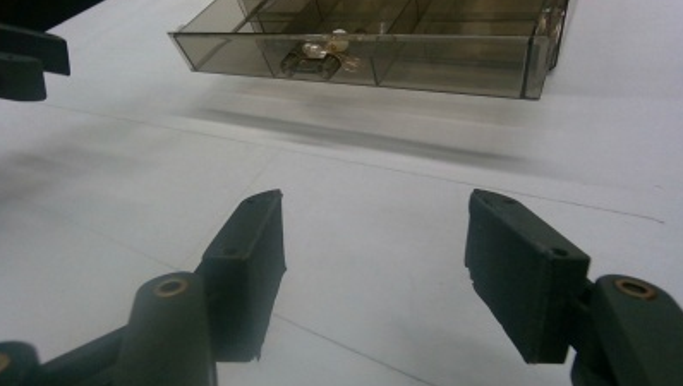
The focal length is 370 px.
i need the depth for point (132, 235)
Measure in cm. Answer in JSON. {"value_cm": 20.5}
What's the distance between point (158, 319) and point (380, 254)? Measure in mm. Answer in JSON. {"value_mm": 114}
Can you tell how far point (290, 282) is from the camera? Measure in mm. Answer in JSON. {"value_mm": 162}
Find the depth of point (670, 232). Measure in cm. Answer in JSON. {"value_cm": 14.2}
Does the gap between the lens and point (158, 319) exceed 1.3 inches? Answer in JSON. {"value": true}
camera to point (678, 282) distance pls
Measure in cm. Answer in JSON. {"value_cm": 12.8}
